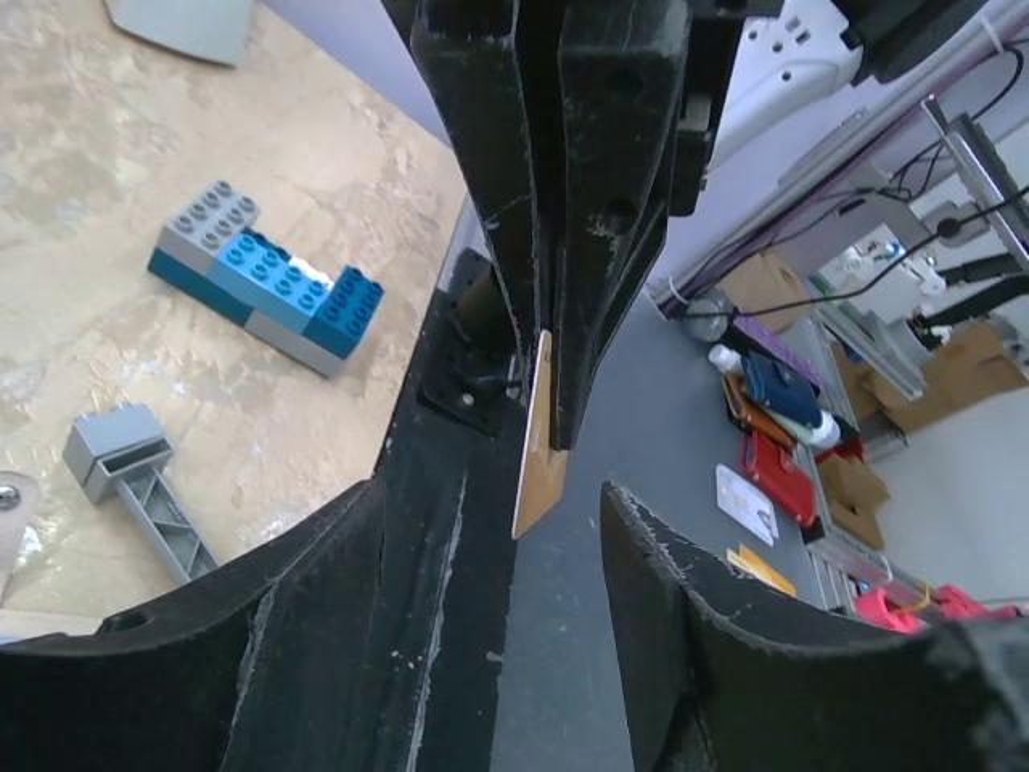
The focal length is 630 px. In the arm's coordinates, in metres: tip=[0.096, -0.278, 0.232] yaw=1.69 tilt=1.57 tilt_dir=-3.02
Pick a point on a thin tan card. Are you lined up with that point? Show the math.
Thin tan card: at (536, 470)
Spot straight below the gripper: (216, 710)
Error right in the image ≈ 0.028 m
Error up in the image ≈ 0.029 m
Image right, in the arm's axes = (cos(yaw), sin(yaw)) = (cos(1.69), sin(1.69)) = (-0.119, 0.993)
Image up, in the arm's axes = (-sin(yaw), cos(yaw)) = (-0.993, -0.119)
Move = error right · image right + error up · image up = 0.028 · (-0.119, 0.993) + 0.029 · (-0.993, -0.119) = (-0.032, 0.024) m
Goal = tip + move = (0.096, -0.278) + (-0.032, 0.024) = (0.064, -0.254) m
Distance to move = √((-0.032)² + 0.024²) = 0.040 m
Lined up (within 0.02 m)? 0.040 ≥ 0.02, so no
